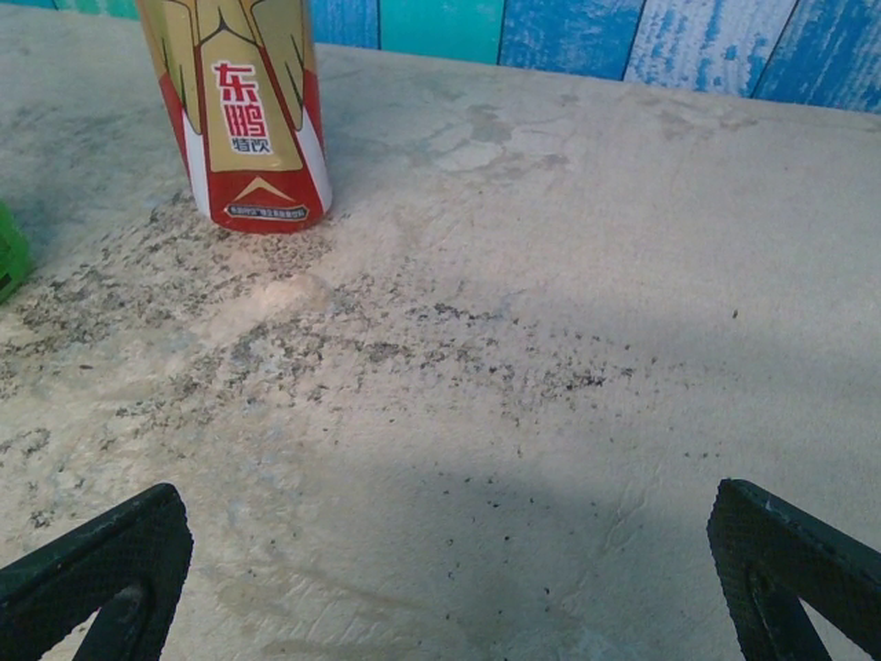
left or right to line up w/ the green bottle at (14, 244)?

left

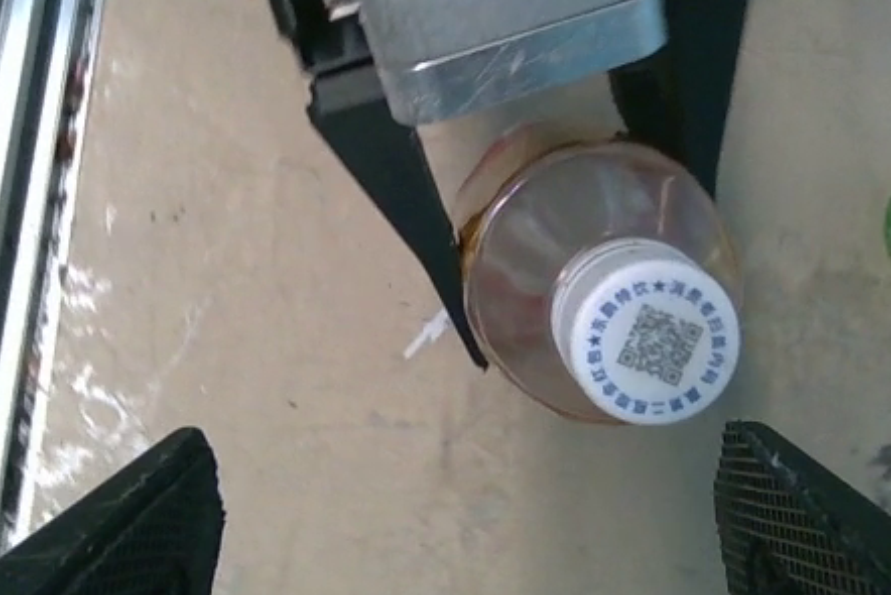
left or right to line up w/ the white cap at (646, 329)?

right

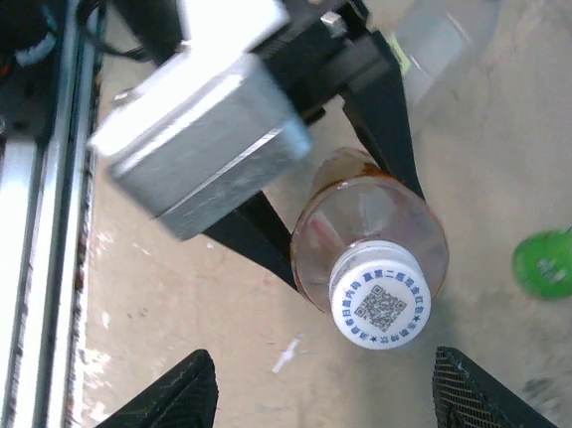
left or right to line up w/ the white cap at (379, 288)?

right

